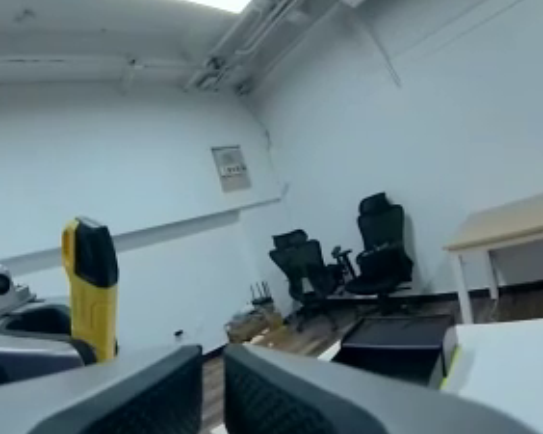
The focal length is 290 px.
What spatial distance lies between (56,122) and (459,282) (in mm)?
3160

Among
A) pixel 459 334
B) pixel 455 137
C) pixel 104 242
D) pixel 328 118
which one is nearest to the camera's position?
pixel 104 242

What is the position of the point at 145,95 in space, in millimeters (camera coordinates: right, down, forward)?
(-1243, -1248, 2619)

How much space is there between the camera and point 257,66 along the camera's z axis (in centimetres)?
324.5

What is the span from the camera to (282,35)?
2.921 meters

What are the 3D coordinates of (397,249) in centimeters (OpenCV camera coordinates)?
(103.9, 26.9, 240.1)

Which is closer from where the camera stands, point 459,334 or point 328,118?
point 459,334

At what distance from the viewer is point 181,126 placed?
2.844 meters

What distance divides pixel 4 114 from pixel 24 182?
2.145ft

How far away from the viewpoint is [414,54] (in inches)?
87.59

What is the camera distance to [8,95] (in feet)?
5.706

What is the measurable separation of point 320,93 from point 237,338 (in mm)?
2551

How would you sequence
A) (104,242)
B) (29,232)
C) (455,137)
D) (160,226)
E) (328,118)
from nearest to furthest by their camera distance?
(104,242) → (29,232) → (455,137) → (160,226) → (328,118)

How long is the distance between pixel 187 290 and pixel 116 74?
2.226 m

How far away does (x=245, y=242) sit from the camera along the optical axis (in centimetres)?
315.1

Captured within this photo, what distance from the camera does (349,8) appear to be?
2.380 meters

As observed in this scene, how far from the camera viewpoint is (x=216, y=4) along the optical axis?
1726 millimetres

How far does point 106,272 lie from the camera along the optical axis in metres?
0.122

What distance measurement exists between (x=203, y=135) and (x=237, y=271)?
1487 mm

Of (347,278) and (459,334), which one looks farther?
(347,278)

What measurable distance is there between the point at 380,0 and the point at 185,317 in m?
3.369

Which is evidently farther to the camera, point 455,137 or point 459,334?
point 455,137

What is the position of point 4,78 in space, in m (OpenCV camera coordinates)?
(-2.232, -1.214, 1.677)
